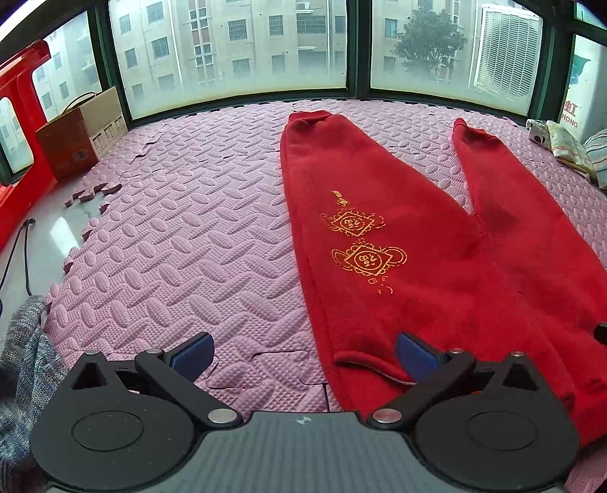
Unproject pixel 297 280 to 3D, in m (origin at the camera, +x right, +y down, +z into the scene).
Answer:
(-0.005, 0.009, 0.205)

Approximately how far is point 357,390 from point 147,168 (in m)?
0.418

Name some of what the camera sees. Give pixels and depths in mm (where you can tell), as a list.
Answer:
- pink foam mat (182, 235): 249 mm
- cable (26, 253)
- grey knitted garment (23, 364)
- cardboard box (82, 135): 385 mm

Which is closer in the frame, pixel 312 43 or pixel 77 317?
pixel 77 317

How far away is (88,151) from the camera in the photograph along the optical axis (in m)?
0.413

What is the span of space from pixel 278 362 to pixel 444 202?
0.195 m

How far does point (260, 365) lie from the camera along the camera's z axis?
0.528ft

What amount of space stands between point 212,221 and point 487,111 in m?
0.798

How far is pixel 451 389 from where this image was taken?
7.2cm

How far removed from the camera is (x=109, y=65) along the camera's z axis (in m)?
0.423

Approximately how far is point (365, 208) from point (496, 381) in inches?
8.06

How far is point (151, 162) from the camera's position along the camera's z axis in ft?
1.240

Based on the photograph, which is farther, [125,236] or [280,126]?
[280,126]

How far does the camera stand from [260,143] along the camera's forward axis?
385 millimetres

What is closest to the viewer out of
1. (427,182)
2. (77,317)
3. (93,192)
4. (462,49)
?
(77,317)

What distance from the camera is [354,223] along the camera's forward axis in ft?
0.773

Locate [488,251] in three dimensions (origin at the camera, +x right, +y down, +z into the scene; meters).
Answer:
(0.142, -0.012, 0.185)

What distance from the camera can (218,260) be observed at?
0.729 feet
